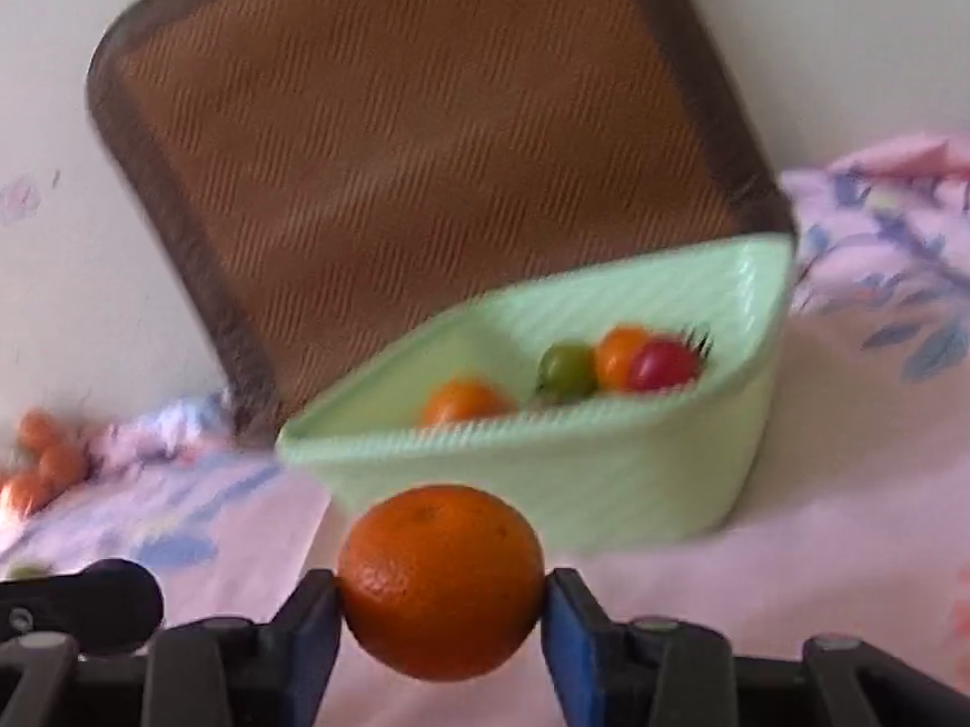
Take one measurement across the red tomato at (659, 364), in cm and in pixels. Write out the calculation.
True size ≈ 2.8 cm
Endpoints: (631, 364), (701, 364)
Size in pixels = 701 − 631 = 70 px
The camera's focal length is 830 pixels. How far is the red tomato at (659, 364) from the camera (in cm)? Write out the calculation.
Depth = focal length × true size ÷ size in pixels = 830 × 2.8 ÷ 70 = 33.2 cm
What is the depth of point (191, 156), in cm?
51.9
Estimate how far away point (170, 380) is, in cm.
58.8
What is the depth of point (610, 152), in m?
0.486
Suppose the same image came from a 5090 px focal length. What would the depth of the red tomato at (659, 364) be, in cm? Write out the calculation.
Depth = focal length × true size ÷ size in pixels = 5090 × 2.8 ÷ 70 = 203.6 cm
